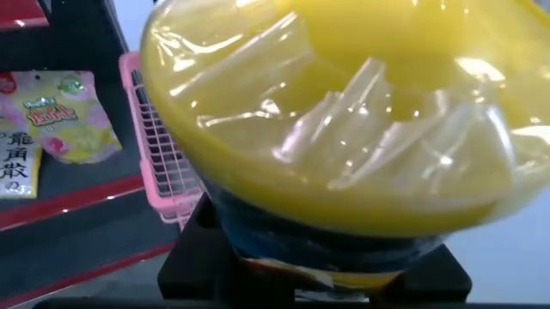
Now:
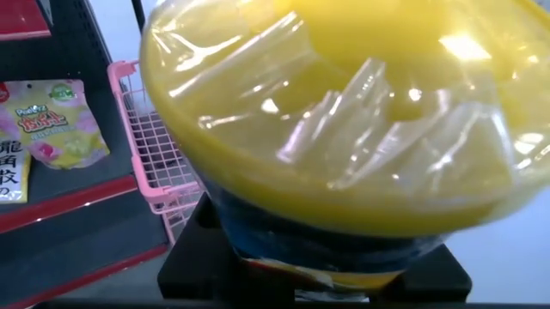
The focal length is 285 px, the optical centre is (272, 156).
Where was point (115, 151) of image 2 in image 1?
[127, 147]
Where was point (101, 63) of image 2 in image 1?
[116, 53]
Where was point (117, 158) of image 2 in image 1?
[129, 154]
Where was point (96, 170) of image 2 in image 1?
[108, 166]
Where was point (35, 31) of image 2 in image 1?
[31, 20]
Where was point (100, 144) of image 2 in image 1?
[111, 139]
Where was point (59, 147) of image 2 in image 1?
[69, 141]
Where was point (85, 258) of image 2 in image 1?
[98, 250]
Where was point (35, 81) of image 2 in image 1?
[43, 72]
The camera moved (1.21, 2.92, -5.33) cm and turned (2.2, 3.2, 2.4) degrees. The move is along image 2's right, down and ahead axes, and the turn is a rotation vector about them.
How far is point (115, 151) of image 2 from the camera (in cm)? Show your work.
In image 1: (127, 147)
Lens distortion: small
With the camera's turn undone = (127, 147) rotated by (-2.2, -3.2, -2.4) degrees = (106, 164)
Shift in y = 164 - 151 = 13 px
Pixels from centre = 164 - 156 = 8 px
Depth = (focal length · move down - pixels from centre · move ahead) / shift = (285 · 2.92 - 8 · (-5.33)) / 13 = (832.2 - (-42.64)) / 13 = 874.84 / 13 = 67.3 cm
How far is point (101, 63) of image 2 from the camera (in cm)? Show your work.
In image 1: (116, 53)
Lens distortion: small
With the camera's turn undone = (116, 53) rotated by (-2.2, -3.2, -2.4) degrees = (93, 69)
Shift in x = 93 - 101 = -8 px, too small to triangulate
Depth by eye ≈ 70.1 cm
